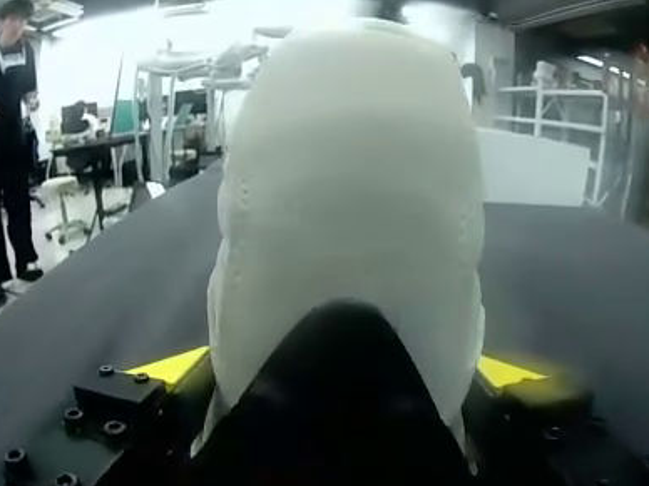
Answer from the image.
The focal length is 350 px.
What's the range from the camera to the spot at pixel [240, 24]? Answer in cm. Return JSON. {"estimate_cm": 142.1}
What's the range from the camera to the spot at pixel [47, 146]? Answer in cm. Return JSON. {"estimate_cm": 359.9}
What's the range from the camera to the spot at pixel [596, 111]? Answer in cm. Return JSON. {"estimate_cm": 263.4}
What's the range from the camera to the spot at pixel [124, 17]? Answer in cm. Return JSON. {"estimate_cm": 337.8}
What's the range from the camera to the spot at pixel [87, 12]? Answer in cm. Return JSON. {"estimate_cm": 319.6}
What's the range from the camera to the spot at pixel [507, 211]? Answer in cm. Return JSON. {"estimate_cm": 40.8}
